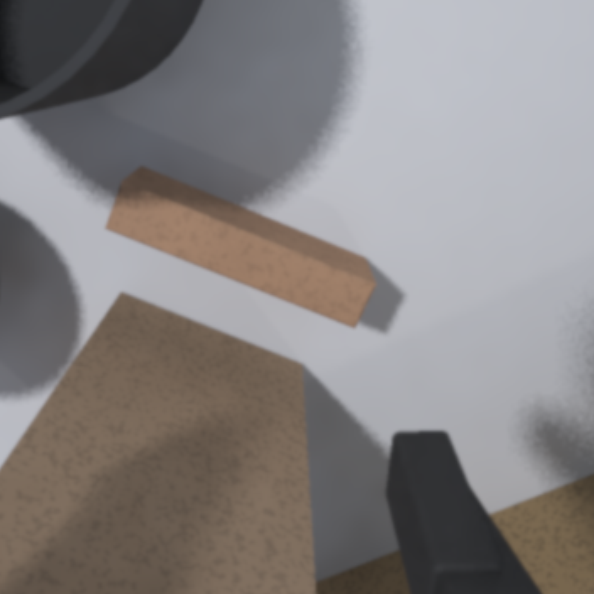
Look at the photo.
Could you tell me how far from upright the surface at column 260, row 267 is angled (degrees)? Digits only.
90

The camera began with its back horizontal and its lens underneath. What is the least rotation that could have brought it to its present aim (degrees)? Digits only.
21

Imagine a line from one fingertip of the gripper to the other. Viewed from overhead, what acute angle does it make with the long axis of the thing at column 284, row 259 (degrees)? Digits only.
22

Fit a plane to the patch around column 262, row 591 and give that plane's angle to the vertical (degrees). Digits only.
0

